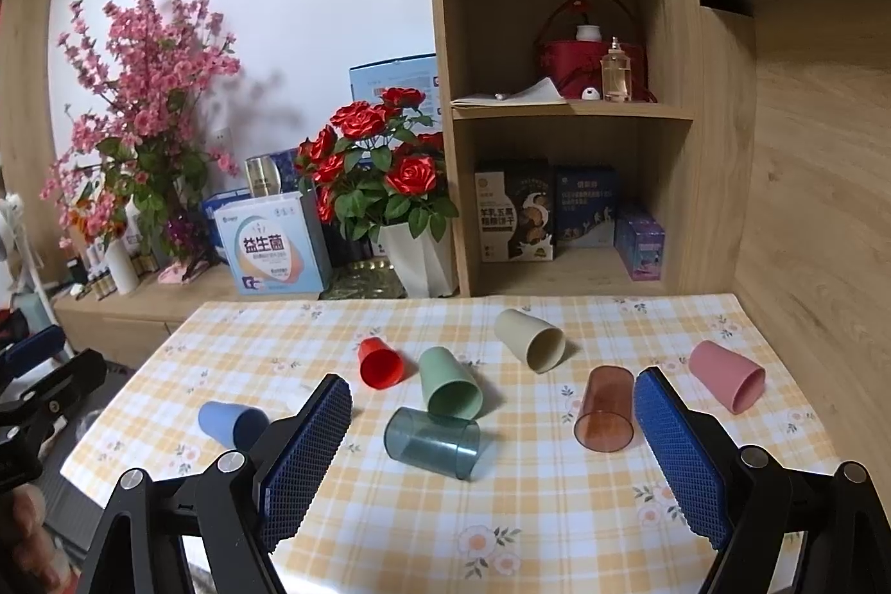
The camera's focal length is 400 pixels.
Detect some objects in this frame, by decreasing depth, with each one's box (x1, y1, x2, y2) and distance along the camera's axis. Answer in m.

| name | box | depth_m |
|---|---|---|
| white blue box | [556, 166, 619, 248] | 0.937 |
| white blue box | [350, 53, 443, 134] | 0.849 |
| white blue box | [214, 193, 332, 295] | 0.837 |
| white flower pot | [379, 223, 458, 298] | 0.762 |
| glass perfume bottle | [601, 37, 633, 102] | 0.629 |
| red rose bouquet | [297, 87, 458, 242] | 0.615 |
| beige cup | [495, 310, 566, 374] | 0.592 |
| red cup | [358, 337, 404, 390] | 0.563 |
| green cup | [419, 347, 483, 420] | 0.522 |
| brown transparent cup | [575, 366, 634, 453] | 0.447 |
| red cup | [689, 340, 765, 415] | 0.429 |
| blue cup | [198, 401, 270, 453] | 0.392 |

